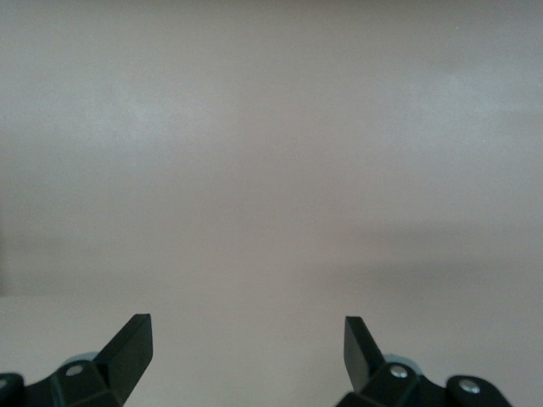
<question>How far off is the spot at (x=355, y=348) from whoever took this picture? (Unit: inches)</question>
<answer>Its depth is about 5.0in.</answer>
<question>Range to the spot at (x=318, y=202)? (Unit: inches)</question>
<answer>Around 22.5in.</answer>
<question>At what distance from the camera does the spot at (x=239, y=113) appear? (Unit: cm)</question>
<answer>Roughly 55.1cm from the viewpoint.</answer>
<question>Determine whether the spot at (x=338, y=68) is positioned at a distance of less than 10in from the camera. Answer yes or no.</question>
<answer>no</answer>
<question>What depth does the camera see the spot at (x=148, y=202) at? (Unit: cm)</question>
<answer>Its depth is about 57.2cm.</answer>
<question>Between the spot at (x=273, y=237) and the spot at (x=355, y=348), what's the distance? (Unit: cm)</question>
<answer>Just about 45.3cm.</answer>
